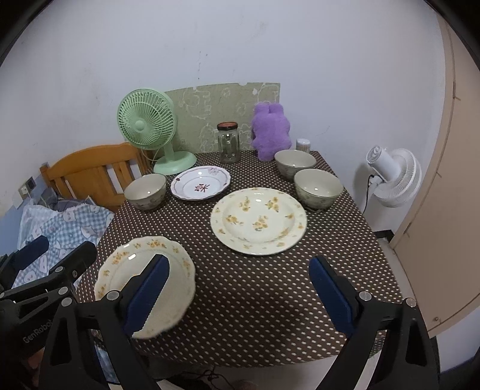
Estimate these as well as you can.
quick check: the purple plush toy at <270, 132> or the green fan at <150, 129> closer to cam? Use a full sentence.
In the comparison between the purple plush toy at <270, 132> and the green fan at <150, 129>, the closer to the camera is the green fan.

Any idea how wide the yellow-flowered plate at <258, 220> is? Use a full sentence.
The span of the yellow-flowered plate at <258, 220> from edge to edge is 7.9 inches.

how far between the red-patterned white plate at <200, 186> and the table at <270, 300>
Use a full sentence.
The vector from the red-patterned white plate at <200, 186> to the table at <270, 300> has a length of 14.5 inches.

